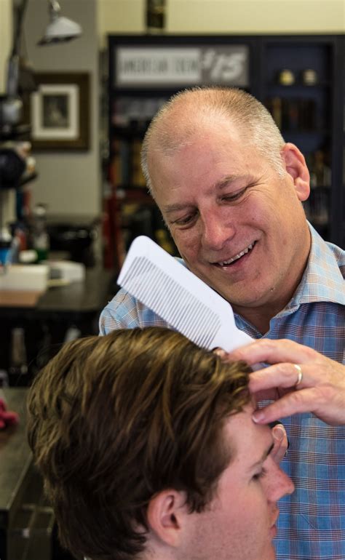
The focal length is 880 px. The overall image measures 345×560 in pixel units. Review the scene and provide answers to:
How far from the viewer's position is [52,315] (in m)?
4.46

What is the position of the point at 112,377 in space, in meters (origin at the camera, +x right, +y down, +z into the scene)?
(-0.09, 0.14, 1.25)

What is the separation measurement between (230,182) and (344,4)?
7.79 m

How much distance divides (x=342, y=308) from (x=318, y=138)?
7.38 meters

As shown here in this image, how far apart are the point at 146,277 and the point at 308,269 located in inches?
21.0

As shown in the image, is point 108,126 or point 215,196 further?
point 108,126

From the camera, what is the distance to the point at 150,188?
5.83 feet

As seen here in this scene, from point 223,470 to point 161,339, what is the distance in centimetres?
21

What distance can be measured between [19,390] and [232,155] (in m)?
1.84

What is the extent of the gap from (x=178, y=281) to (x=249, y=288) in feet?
1.41

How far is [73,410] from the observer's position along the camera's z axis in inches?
49.7

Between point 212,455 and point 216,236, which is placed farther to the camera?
point 216,236

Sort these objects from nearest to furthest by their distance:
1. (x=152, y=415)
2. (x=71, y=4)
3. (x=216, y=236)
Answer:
1. (x=152, y=415)
2. (x=216, y=236)
3. (x=71, y=4)

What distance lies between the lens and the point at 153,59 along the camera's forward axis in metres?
8.47

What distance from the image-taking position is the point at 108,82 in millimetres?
8531

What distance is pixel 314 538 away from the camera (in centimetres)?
163

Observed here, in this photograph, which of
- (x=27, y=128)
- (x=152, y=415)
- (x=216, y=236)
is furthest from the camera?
(x=27, y=128)

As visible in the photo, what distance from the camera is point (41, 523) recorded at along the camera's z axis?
2.79 m

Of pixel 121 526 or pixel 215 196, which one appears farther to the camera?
pixel 215 196

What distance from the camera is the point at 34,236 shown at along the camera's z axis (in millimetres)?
5625

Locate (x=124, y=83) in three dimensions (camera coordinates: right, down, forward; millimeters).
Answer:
(-464, -1916, 8539)

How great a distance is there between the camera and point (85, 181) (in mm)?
8414

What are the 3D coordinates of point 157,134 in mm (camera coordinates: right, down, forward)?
(-29, -282, 1698)
